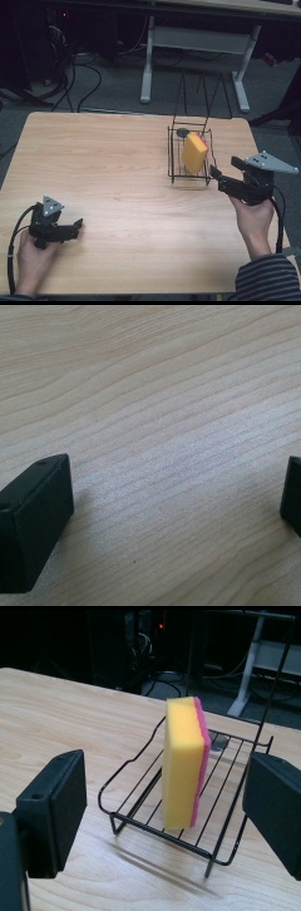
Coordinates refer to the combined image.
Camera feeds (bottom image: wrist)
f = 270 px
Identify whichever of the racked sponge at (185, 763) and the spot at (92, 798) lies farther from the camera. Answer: The spot at (92, 798) is deeper.
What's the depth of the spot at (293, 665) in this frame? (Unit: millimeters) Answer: Estimated at 1487 millimeters.
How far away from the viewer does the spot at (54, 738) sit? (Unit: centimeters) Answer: About 44.2 centimeters.
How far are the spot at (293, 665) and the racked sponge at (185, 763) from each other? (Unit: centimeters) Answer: Approximately 156.6 centimeters.
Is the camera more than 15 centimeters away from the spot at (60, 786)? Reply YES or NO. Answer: NO
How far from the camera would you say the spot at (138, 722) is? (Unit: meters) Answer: Somewhere near 0.473 meters.
